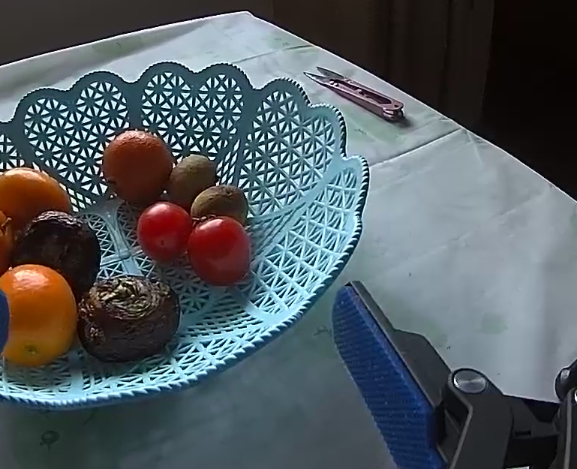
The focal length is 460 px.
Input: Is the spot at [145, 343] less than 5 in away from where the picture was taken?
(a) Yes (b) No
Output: (b)
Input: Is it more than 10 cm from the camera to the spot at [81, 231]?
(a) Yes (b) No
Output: (a)
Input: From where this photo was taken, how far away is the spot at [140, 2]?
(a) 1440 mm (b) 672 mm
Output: (b)
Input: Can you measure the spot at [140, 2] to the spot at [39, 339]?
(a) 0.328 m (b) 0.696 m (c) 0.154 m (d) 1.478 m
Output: (b)
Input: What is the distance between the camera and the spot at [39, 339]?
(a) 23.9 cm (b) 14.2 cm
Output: (b)
